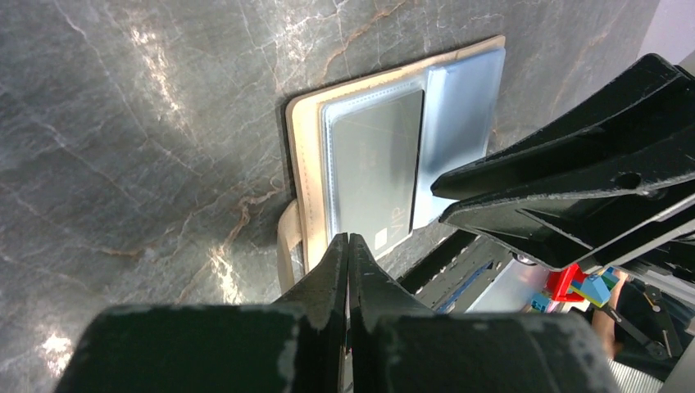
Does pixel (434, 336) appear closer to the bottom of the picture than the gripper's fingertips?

Yes.

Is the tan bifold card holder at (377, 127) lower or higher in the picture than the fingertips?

Higher.

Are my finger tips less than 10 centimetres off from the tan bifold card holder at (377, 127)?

Yes.

